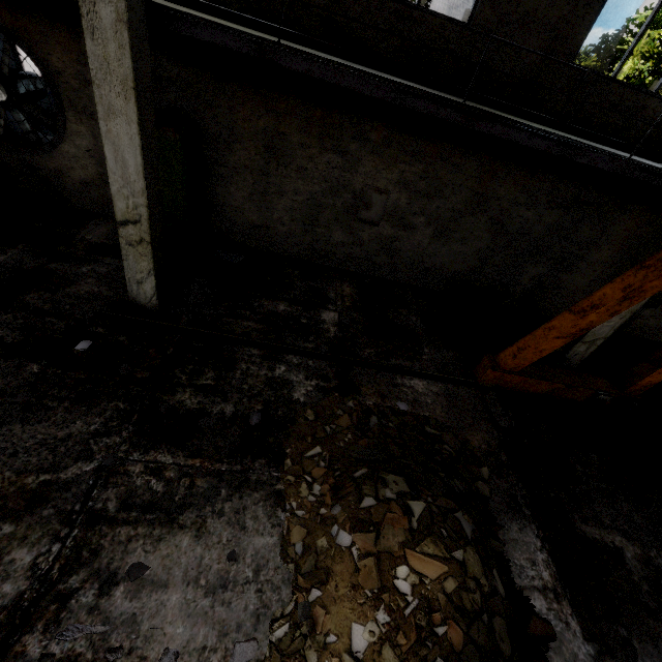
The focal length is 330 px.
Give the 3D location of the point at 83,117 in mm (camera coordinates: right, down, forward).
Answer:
(-4853, -4184, 6484)

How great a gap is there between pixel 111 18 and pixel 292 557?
5.91 metres

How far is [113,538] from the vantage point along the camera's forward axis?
332 centimetres

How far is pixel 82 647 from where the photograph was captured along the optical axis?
108 inches

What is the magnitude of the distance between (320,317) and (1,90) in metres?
7.26

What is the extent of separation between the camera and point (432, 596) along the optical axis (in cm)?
314

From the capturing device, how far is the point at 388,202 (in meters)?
7.50

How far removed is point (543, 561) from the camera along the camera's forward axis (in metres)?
4.23

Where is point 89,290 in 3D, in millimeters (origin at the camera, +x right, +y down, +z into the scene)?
(-4224, -715, 5789)

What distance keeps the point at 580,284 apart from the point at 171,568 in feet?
34.9

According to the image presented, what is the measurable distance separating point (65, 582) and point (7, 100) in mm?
8355

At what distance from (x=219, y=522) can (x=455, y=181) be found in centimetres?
755

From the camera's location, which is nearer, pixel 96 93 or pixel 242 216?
pixel 96 93

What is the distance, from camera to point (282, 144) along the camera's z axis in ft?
22.2

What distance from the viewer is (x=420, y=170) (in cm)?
706

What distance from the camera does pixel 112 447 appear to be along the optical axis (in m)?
3.96

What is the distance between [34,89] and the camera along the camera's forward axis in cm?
620

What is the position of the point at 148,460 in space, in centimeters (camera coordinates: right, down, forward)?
(-218, 155, 395)

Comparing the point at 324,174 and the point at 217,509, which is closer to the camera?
the point at 217,509

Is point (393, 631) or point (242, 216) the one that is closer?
point (393, 631)

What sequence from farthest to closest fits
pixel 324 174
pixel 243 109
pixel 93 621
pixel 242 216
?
pixel 242 216 > pixel 324 174 > pixel 243 109 > pixel 93 621

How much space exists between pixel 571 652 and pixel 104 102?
8032mm

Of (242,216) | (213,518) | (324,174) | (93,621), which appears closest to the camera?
(93,621)
